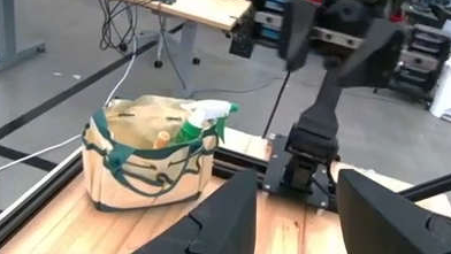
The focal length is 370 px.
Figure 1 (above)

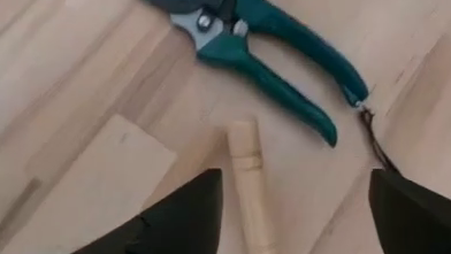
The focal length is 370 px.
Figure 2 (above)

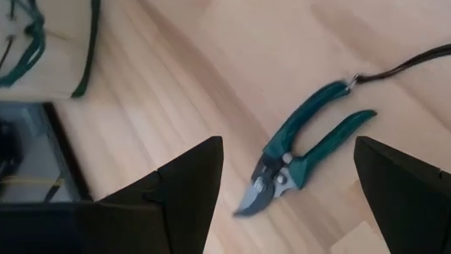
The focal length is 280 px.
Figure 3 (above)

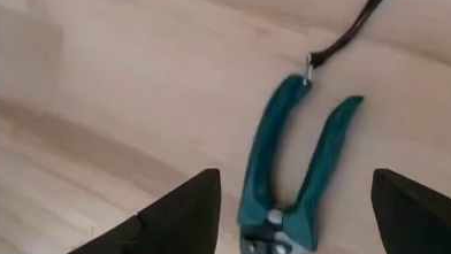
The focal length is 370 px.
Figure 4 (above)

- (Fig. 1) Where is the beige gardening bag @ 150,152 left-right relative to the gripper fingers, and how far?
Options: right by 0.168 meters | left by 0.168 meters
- left by 0.168 meters
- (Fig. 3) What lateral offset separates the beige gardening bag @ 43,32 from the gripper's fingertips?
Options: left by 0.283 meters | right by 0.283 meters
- left by 0.283 meters
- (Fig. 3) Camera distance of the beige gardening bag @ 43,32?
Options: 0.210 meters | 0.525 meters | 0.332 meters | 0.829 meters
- 0.332 meters
